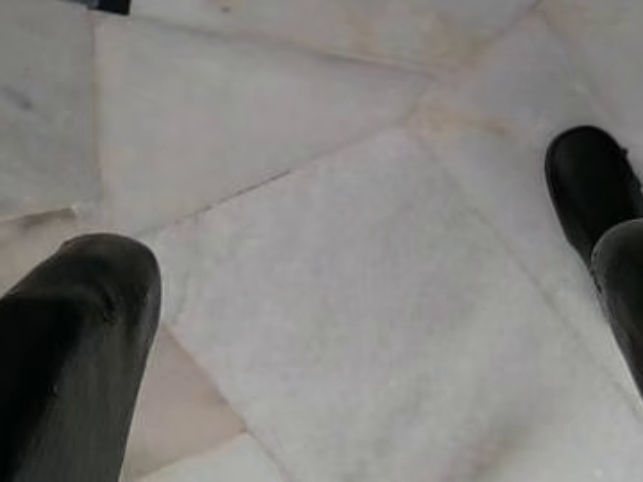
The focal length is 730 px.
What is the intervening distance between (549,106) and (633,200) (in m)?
0.11

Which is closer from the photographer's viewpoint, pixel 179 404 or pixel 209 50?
pixel 209 50

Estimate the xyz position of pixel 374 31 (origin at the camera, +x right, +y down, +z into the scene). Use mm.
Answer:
(47, -186, 635)

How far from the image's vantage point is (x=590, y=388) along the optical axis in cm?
64.8

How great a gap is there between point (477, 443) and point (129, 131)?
17.64 inches

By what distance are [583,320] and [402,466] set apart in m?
0.22

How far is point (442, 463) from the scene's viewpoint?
69.2cm

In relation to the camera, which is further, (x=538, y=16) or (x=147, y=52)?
(x=147, y=52)

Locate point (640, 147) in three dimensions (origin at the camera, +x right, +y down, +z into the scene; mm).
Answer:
(273, -80, 608)

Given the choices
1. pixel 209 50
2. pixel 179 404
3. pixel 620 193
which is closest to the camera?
pixel 620 193

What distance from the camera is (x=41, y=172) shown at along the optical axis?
2.411 feet

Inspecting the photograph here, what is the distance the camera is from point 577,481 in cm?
66.5

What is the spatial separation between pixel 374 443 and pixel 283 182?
0.27 m

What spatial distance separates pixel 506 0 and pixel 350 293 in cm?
29.6

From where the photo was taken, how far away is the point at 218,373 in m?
0.73

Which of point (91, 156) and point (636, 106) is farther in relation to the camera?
point (91, 156)

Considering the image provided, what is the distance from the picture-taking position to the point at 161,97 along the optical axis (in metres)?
0.69

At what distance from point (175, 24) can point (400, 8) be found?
0.692 feet

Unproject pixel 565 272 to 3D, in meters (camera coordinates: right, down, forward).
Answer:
(0.217, 0.028, 0.637)

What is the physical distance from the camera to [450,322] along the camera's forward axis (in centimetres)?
66.6

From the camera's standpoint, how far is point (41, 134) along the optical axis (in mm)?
727

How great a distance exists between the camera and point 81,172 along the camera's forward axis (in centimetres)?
72.4

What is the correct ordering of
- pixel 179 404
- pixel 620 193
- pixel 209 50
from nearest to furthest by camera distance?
pixel 620 193 → pixel 209 50 → pixel 179 404
